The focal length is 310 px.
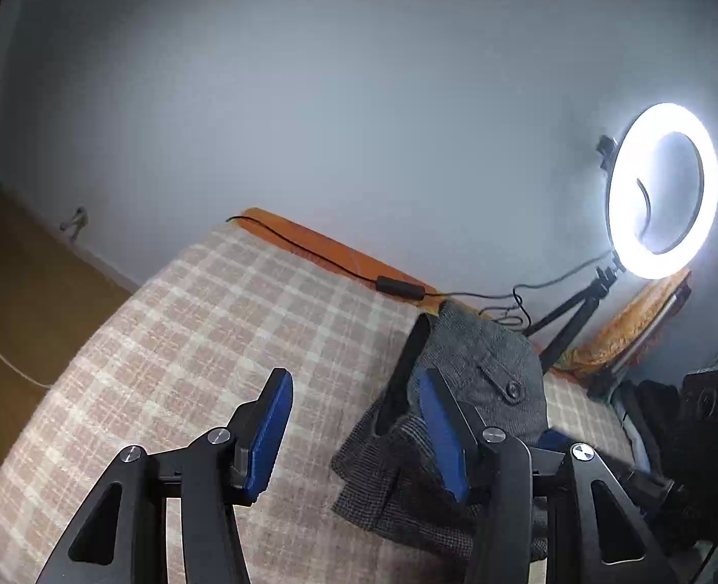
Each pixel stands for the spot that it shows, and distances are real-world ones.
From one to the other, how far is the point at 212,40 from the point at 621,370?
0.824 meters

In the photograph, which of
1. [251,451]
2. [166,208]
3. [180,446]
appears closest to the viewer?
[251,451]

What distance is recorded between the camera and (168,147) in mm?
377

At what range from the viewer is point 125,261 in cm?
52.2

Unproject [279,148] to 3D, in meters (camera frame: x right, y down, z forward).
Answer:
(-0.102, -0.184, 0.365)

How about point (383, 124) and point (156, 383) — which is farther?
point (383, 124)

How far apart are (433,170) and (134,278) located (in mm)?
607

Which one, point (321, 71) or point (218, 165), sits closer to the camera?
point (321, 71)

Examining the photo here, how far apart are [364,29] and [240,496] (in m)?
0.403

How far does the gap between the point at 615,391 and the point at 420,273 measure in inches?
19.35

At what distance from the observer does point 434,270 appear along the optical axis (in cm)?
43.1

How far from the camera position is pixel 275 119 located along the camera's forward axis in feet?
1.124

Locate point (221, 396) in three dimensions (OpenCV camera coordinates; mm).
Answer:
(-97, 73, 199)

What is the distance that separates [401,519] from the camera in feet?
0.487

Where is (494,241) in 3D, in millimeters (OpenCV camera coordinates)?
(180, -67, 391)

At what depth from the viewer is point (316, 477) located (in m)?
0.184

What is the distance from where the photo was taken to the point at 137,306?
214mm

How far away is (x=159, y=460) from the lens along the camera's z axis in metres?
0.064

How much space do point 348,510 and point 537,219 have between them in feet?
1.276

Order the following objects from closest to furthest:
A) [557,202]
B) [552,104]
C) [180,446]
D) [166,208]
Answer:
[180,446] → [552,104] → [557,202] → [166,208]

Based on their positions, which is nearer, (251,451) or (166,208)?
(251,451)

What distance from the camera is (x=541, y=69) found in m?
0.249

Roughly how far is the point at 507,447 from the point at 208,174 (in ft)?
1.526
